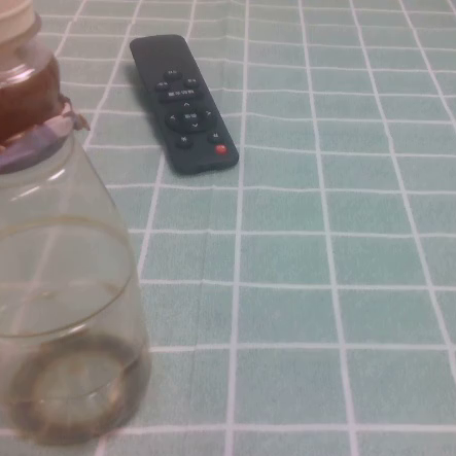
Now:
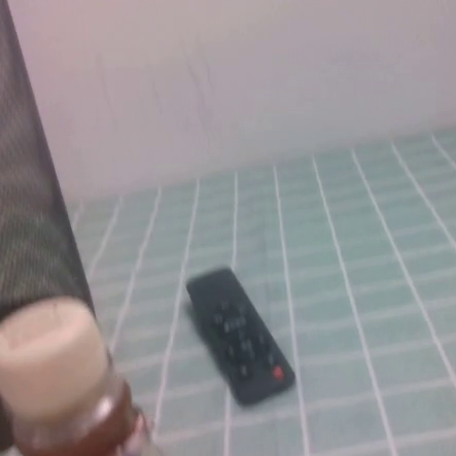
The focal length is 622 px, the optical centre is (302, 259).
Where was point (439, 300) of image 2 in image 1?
[403, 116]
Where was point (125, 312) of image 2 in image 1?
hidden
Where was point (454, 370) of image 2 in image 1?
[405, 183]
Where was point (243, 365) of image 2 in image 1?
[183, 135]
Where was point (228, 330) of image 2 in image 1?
[171, 97]
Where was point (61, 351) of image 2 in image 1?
out of view
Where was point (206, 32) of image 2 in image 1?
out of view
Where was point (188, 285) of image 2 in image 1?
[133, 46]
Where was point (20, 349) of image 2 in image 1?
out of view
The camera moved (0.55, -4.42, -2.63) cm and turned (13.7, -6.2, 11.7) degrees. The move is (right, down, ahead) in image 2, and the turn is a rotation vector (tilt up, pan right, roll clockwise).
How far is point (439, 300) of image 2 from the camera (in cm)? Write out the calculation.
Same point in image 1: (403, 116)
Lens distortion: small
With the camera's turn undone = (403, 116) rotated by (-13.7, 6.2, -11.7) degrees = (453, 241)
Shift in y = 241 - 300 = -59 px
Pixels from centre = 241 - 259 = -18 px
Depth = (focal length · move down - pixels from centre · move ahead) / shift = (622 · (-4.42) - (-18) · (-2.63)) / (-59) = (-2749.24 - 47.34) / (-59) = -2796.58 / (-59) = 47.4 cm
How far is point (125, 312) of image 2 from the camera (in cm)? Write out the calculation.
Same point in image 1: hidden, so can't triangulate
Depth by eye ≈ 55.7 cm
